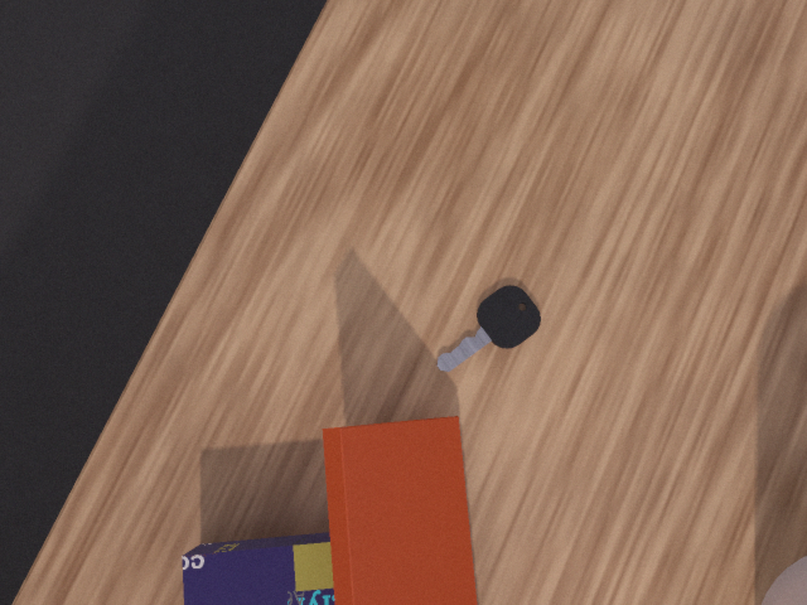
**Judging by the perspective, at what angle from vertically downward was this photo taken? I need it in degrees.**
9

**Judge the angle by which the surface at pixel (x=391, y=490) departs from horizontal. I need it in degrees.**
43

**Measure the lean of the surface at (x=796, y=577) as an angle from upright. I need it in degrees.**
0

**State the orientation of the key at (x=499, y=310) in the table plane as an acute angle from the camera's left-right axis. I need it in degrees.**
36

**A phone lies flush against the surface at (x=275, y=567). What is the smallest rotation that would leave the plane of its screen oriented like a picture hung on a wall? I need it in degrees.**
90

